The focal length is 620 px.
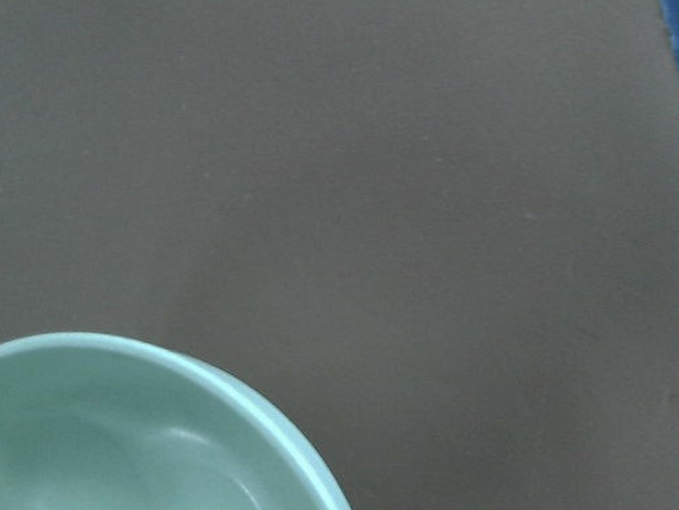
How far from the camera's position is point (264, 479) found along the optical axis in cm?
17.7

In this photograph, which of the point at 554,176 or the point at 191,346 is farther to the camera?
the point at 191,346

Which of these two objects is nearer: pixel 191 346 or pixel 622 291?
pixel 622 291

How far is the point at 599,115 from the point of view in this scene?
0.580 feet

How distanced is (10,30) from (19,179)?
0.052 meters

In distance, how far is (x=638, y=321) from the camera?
17.6 cm

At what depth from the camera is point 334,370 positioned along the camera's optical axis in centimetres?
19.4

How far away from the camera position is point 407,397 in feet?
0.622

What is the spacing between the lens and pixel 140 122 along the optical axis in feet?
0.672

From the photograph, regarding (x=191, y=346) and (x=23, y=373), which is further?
(x=191, y=346)

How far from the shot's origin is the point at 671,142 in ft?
0.569

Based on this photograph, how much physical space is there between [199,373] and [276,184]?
64 mm

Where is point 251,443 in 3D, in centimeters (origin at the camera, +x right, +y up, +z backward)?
(-2.5, -5.4, -17.6)

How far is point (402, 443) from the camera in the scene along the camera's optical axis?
190mm

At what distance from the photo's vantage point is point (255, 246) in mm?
198

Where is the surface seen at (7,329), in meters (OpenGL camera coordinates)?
(-0.120, -0.027, -0.217)

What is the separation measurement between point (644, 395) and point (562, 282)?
3.9 cm

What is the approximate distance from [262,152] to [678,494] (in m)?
0.157

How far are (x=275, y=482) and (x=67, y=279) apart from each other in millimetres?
102

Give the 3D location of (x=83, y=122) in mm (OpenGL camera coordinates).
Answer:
(-88, 46, -209)

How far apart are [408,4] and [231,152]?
7.0 centimetres
